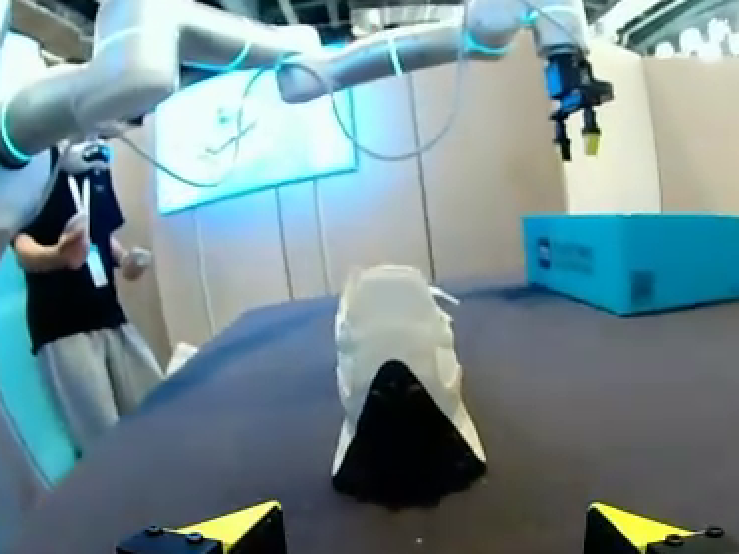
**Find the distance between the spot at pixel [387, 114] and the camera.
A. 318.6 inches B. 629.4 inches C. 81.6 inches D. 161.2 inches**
C

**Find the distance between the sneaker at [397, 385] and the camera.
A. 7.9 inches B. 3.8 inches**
A

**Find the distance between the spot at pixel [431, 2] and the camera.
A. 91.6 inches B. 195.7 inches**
B

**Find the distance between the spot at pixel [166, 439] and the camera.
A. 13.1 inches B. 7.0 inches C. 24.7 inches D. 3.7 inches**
A

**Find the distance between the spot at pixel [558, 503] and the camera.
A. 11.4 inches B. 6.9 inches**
B

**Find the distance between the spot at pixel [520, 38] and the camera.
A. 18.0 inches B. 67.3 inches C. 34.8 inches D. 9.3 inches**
B

